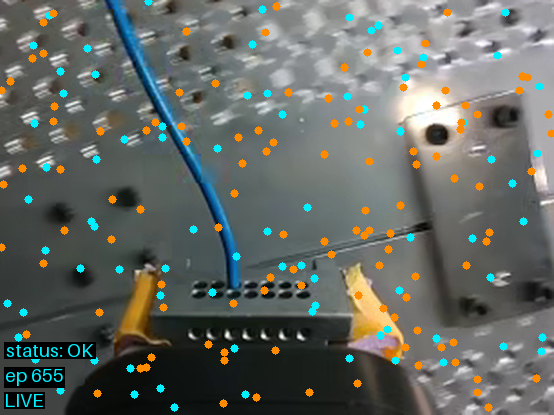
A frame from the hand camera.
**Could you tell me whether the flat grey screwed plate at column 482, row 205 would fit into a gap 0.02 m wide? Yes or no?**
No.

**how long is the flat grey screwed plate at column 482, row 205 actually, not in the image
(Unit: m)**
Around 0.100 m.

